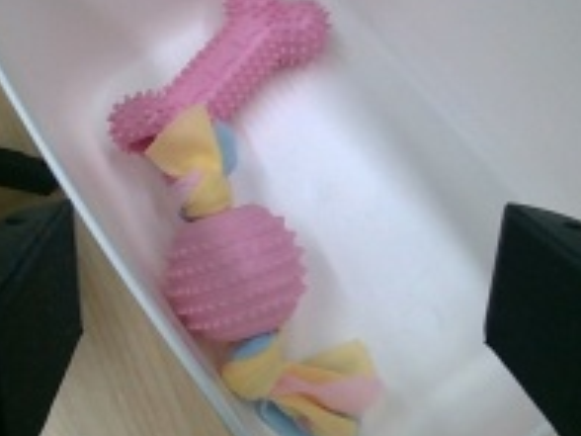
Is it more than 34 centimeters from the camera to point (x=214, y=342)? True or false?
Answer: false
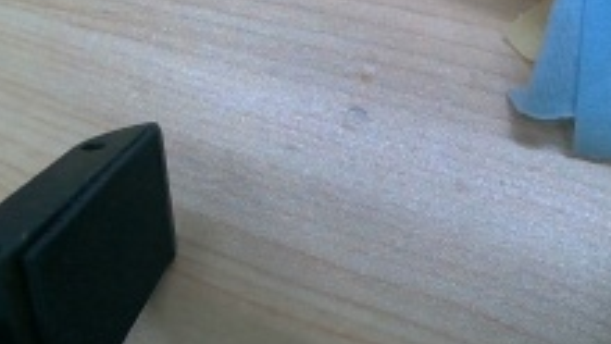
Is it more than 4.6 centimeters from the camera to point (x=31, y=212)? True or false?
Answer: true
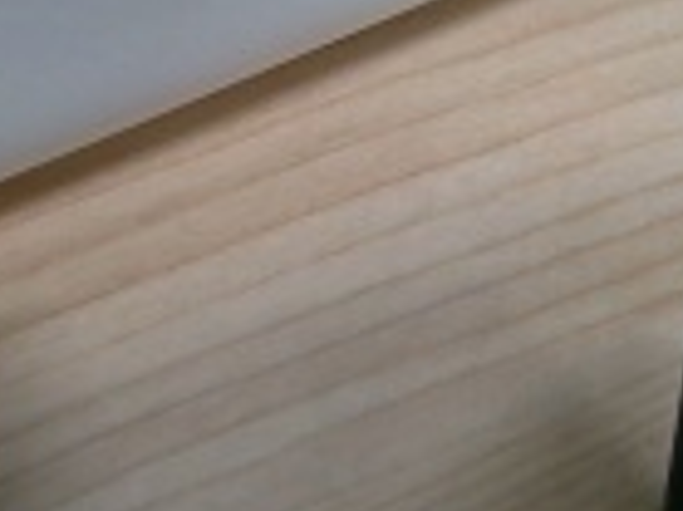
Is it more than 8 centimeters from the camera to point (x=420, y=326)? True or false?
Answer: true
